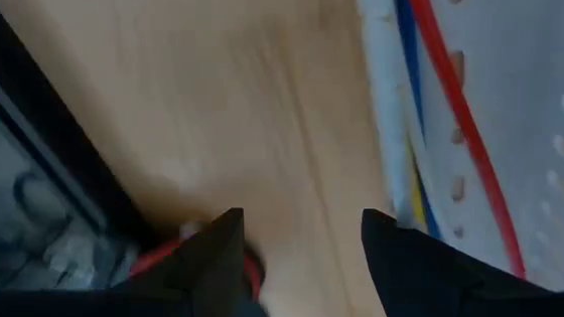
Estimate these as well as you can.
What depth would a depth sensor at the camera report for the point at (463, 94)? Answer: About 0.109 m
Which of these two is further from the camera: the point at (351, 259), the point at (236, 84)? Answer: The point at (351, 259)
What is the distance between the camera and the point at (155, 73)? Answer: About 0.126 m
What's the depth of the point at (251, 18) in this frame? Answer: About 0.107 m
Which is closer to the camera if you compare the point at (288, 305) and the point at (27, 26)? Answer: The point at (27, 26)
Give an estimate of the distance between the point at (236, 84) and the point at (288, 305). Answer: About 0.152 m
